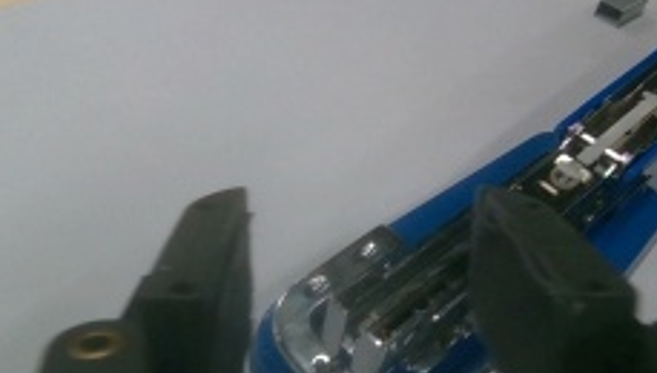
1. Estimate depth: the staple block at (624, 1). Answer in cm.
Approx. 29.7 centimeters.
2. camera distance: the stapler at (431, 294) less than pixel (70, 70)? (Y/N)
Y.
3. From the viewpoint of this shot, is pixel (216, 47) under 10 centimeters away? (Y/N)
N.
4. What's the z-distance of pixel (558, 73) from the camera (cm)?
Approx. 26.0 centimeters.
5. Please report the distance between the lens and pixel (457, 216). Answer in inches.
Approx. 6.0 inches.
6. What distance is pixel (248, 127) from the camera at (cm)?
Approx. 21.3 centimeters.
